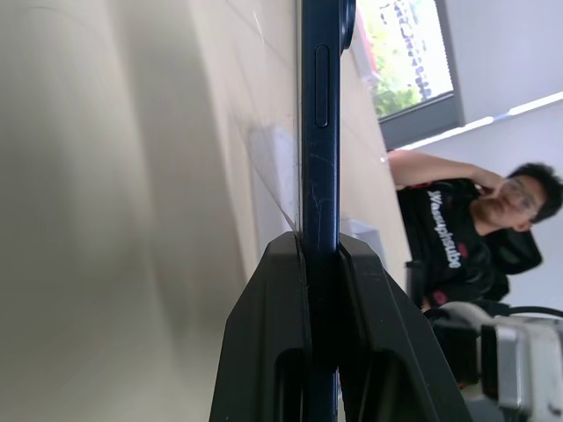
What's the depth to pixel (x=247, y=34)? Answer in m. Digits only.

0.263

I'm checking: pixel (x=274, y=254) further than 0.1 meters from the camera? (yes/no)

No

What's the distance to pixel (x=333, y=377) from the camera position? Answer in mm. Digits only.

78

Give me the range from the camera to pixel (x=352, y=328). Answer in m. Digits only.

0.065

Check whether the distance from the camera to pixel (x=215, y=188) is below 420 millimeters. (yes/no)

Yes

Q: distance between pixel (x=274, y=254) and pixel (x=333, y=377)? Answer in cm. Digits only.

3.1

